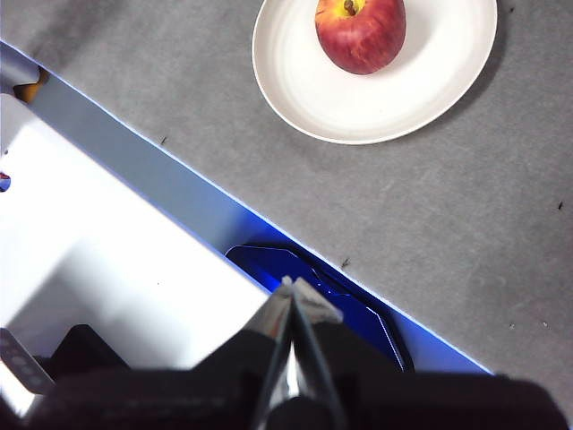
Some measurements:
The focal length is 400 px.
Between the spot at (102, 232) and the spot at (427, 173), the lens is nearest to the spot at (427, 173).
The depth of the spot at (286, 313) is 11 cm.
Seen from the camera, the spot at (303, 367) lies at a depth of 10 cm.
The real-world distance between the spot at (427, 173) and the spot at (482, 175) is approximately 4 cm.
The spot at (507, 223) sits 30 cm from the camera.
The camera is separated from the spot at (482, 175) by 31 cm.
The estimated depth of the spot at (388, 262) from the camera is 32 cm.
